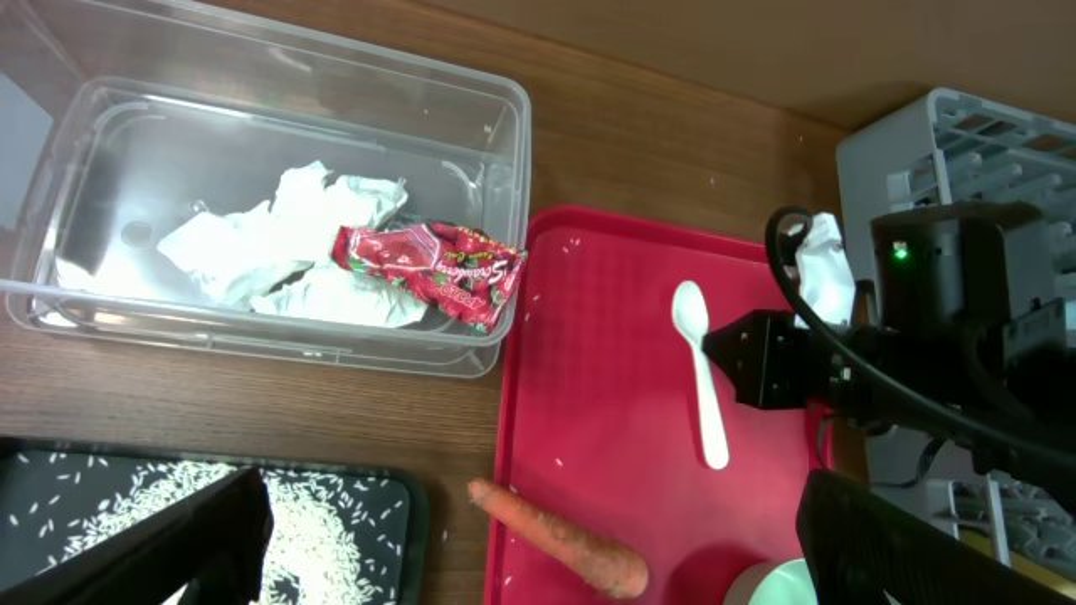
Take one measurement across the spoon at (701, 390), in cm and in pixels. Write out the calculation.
True size: about 16.0 cm
Opposite edges: (684, 281), (713, 467)
Apparent size = sqrt((713 - 684)^2 + (467 - 281)^2) = 188 px
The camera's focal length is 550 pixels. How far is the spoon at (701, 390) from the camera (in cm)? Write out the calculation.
Distance from the camera = focal length * true size / apparent size = 550 * 16.0 / 188 = 46.8 cm
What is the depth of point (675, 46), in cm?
50.6
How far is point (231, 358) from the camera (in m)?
0.377
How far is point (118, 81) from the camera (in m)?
0.387
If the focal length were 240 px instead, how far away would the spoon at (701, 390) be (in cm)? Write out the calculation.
Distance from the camera = focal length * true size / apparent size = 240 * 16.0 / 188 = 20.4 cm
